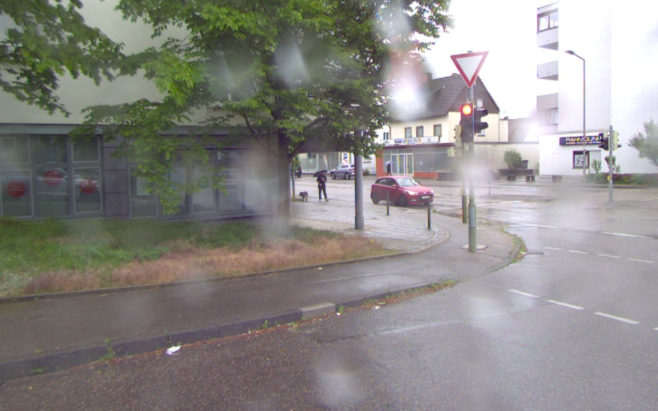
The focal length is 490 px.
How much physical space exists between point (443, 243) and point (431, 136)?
38.4 meters

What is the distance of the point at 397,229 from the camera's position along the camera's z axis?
46.4 feet

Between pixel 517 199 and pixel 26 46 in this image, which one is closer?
pixel 26 46

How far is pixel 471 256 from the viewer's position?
981 cm

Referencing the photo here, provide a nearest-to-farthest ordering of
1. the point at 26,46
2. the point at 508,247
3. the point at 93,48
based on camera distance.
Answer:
the point at 26,46 < the point at 93,48 < the point at 508,247

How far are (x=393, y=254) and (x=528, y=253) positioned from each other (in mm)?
3280

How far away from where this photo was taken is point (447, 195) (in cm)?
2764

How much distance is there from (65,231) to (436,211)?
46.9 feet

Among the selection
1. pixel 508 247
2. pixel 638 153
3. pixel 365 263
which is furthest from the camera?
pixel 638 153

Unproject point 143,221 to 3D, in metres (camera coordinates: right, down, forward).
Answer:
(-3.86, 0.31, 10.34)

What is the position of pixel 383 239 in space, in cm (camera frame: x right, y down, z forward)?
(119, 72, 1083)

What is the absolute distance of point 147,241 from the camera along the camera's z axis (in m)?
8.27

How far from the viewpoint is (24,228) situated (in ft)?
29.3

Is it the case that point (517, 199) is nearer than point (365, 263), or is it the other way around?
point (365, 263)

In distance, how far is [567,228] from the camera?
14568 mm

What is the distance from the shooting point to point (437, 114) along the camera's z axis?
51.0 meters

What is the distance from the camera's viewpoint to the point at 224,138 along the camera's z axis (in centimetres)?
1025

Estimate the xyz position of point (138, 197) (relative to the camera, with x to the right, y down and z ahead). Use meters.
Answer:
(-4.61, -0.19, 11.99)

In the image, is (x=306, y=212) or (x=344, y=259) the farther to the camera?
(x=306, y=212)

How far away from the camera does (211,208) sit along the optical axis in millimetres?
12692

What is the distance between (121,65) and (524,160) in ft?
167

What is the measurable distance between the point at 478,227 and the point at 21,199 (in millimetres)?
11751

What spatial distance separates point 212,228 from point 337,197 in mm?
18309
